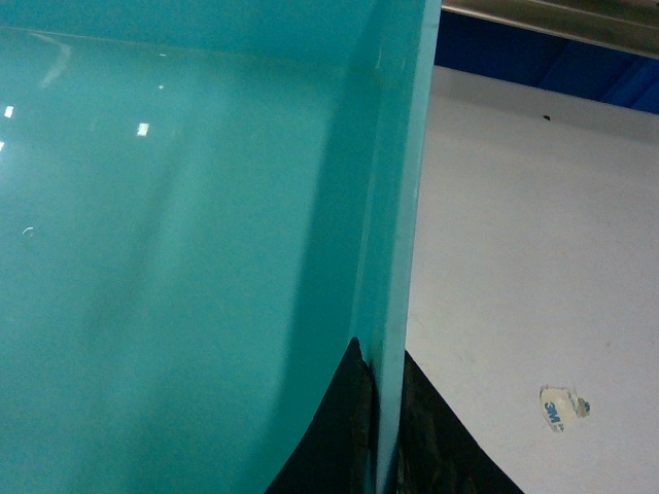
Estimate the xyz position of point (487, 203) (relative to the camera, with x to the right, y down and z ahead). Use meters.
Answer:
(0.112, -0.039, 0.307)

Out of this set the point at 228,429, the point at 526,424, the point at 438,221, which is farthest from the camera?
the point at 438,221

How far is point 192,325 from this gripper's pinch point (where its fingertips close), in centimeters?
10.1

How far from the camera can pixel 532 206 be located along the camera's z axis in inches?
12.22

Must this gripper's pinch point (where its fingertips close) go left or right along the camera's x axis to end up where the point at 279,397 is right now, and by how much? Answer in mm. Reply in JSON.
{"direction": "left", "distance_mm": 32}

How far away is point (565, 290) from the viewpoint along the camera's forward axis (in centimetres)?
28.7

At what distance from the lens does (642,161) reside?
336 millimetres

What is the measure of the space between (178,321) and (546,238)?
0.257m

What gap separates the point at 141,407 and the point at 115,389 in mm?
13

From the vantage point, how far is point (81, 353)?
171 millimetres

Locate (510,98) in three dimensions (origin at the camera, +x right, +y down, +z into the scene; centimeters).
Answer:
(14.6, -13.3, 34.7)

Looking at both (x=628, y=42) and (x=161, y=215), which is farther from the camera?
(x=628, y=42)

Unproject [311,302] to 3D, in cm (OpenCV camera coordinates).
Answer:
(-1.1, 2.0, 17.7)

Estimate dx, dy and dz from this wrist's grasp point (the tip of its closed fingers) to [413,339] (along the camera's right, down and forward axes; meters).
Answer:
(0.039, 0.029, 0.158)

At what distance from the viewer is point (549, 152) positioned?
33.0cm

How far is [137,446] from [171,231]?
0.089 metres

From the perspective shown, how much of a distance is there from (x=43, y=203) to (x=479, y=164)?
28.1cm

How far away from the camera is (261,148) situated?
196mm

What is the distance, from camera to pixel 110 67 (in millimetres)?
205

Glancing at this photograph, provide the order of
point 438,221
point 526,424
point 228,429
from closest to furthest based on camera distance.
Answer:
point 228,429 → point 526,424 → point 438,221

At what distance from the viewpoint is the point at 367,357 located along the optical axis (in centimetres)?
9.5

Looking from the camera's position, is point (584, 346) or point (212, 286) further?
point (584, 346)

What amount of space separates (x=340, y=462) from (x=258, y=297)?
4.73 inches

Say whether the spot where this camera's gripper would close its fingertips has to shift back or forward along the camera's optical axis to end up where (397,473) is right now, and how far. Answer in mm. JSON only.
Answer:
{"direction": "back", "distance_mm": 24}

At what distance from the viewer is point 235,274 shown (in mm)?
181

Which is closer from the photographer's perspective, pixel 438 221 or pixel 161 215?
pixel 161 215

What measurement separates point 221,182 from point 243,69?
0.061m
